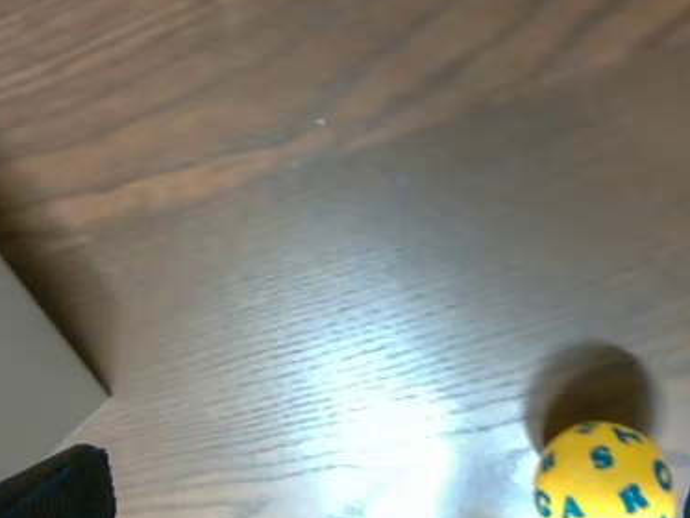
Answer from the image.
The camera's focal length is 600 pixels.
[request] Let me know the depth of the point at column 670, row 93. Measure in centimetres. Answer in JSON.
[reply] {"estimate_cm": 25.4}
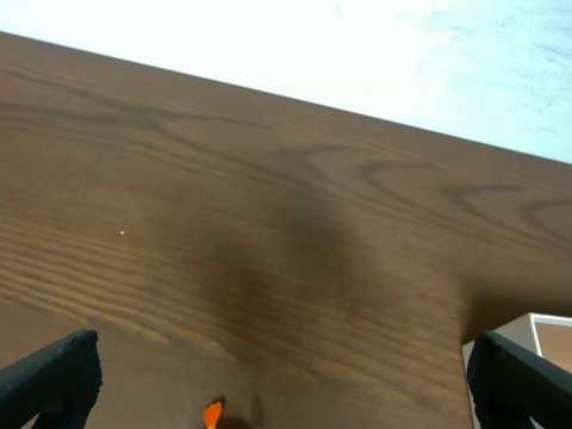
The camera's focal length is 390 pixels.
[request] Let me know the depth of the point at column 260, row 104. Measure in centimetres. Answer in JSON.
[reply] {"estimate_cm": 51.7}
